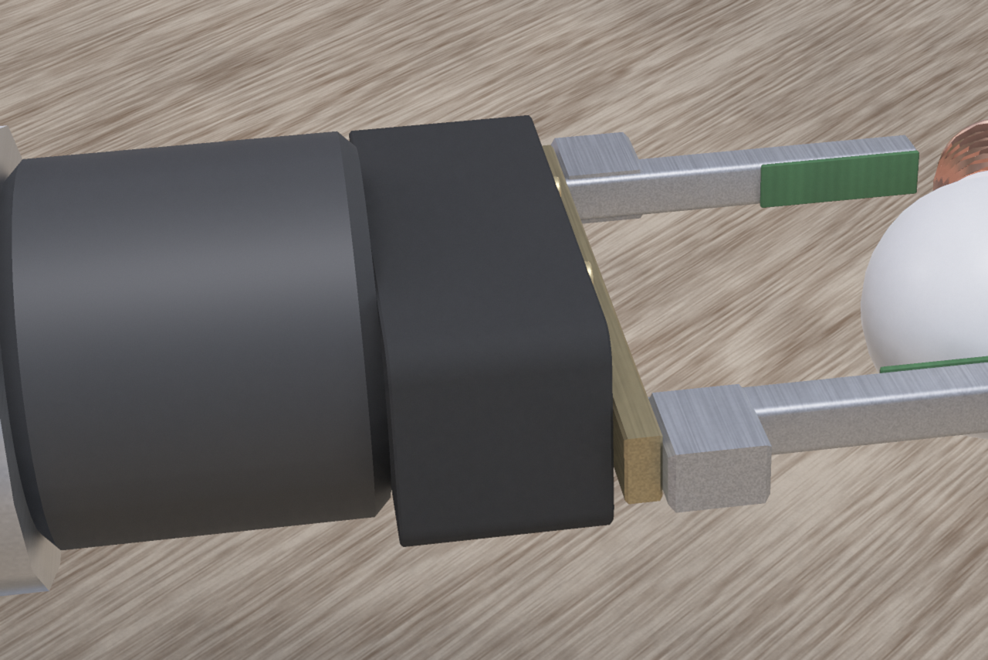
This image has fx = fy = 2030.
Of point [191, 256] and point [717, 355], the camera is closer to point [191, 256].
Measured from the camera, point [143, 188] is 13.0 inches away.
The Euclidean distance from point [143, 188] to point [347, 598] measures 8.5 inches.
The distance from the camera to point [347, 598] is 20.7 inches.
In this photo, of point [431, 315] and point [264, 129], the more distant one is point [264, 129].
